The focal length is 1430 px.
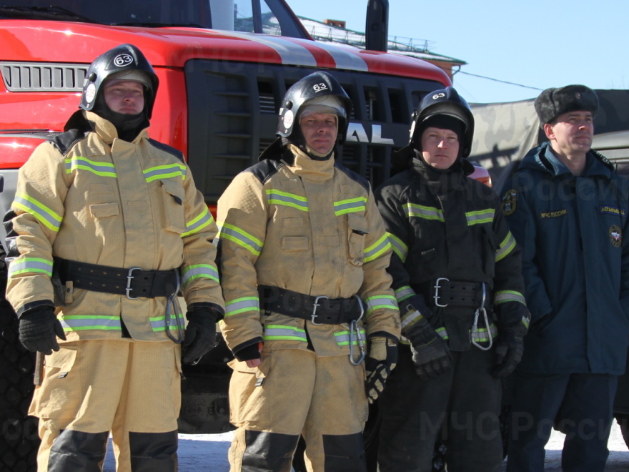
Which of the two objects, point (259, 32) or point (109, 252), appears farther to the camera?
point (259, 32)

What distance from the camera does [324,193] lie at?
5727 millimetres

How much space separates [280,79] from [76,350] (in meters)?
1.64

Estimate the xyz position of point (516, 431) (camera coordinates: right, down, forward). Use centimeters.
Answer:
(92, 89, 649)

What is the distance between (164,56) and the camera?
19.6 ft

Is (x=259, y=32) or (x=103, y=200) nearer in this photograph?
(x=103, y=200)

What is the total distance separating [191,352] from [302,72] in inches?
60.6

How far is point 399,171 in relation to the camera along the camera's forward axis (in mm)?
6327

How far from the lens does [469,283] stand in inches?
236

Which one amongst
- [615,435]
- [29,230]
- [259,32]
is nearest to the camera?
[29,230]

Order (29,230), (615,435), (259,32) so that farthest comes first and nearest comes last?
(615,435), (259,32), (29,230)

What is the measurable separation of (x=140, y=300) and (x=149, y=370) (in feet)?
0.87

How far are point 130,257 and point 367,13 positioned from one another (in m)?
3.00

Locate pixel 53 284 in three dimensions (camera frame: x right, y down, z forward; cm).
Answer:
(-96, 18, 525)

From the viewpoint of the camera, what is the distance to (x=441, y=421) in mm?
6007

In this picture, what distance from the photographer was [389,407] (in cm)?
606

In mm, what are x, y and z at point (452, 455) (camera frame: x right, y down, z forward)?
(587, 929, 6073)

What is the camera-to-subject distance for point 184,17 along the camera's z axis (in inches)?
284

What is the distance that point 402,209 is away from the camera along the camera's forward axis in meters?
6.02

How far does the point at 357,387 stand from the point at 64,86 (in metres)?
1.85

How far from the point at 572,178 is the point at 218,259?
5.96ft

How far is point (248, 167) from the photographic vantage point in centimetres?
600

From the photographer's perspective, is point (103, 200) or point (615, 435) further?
point (615, 435)
